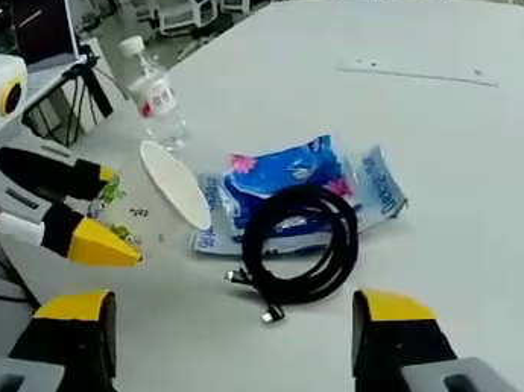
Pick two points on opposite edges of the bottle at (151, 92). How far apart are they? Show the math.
Actual size ≈ 5.2 cm
Opposite edges: (134, 99), (170, 86)
Apparent size = √((170 − 134)² + (99 − 86)²) = 38 px
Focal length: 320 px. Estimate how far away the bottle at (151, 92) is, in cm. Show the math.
Distance from the camera = focal length × actual size / apparent size = 320 × 5.2 / 38 = 43.8 cm
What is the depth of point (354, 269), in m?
0.240
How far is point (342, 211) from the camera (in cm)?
26.2
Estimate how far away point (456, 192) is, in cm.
25.9
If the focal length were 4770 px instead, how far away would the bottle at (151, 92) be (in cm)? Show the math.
Distance from the camera = focal length × actual size / apparent size = 4770 × 5.2 / 38 = 652.7 cm
